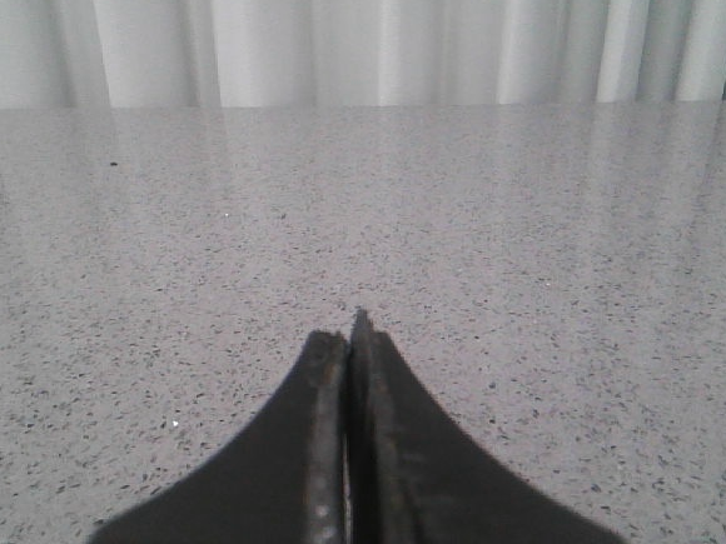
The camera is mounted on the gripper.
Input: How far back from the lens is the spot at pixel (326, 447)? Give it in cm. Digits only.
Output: 7.4
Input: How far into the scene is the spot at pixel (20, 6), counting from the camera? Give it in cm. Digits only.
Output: 64.1
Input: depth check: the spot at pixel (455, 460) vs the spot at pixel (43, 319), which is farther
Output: spot at pixel (43, 319)
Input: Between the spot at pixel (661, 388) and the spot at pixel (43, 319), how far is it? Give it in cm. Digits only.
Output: 27.1
